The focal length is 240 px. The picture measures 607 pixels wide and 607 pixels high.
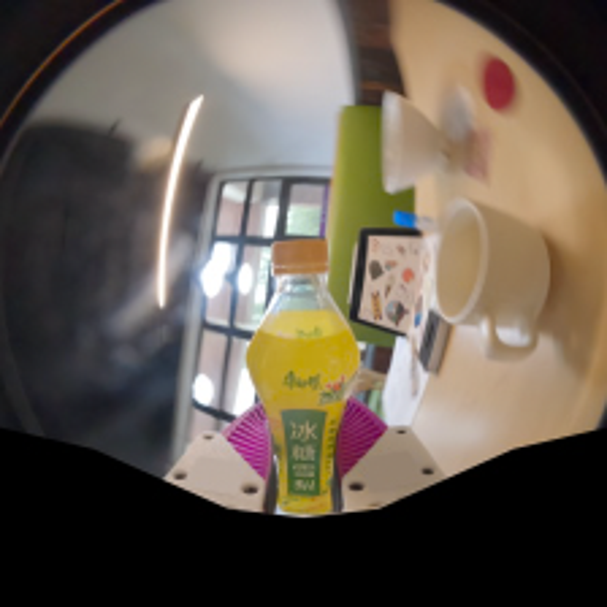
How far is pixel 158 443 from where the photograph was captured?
2574mm

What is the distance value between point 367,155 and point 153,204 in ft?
7.523

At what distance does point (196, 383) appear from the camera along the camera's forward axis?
330.7 centimetres

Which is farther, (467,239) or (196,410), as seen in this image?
(196,410)

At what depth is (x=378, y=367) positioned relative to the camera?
8.221 ft

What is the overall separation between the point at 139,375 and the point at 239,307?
67.41 inches

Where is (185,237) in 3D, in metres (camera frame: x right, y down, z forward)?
(-1.683, -0.917, 2.950)

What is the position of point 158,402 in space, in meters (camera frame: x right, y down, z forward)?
(-2.079, 1.423, 2.655)

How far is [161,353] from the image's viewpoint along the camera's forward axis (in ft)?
8.977

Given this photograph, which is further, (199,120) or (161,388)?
(161,388)

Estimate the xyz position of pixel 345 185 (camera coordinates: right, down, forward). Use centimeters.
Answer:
(20.2, -58.1, 106.9)

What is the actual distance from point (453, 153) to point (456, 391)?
348mm

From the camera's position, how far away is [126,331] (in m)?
2.089

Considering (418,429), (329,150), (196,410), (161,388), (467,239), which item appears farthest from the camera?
(196,410)

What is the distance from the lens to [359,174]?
3.413ft

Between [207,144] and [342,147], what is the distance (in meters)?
1.901

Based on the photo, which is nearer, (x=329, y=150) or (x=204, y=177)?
(x=329, y=150)

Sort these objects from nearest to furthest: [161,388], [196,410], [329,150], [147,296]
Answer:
[329,150] < [147,296] < [161,388] < [196,410]

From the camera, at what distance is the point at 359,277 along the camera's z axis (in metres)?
0.606

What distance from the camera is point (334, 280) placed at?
1.167 meters

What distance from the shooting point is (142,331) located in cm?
235.6

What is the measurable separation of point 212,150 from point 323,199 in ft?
5.170

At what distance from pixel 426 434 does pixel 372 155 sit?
1202 millimetres
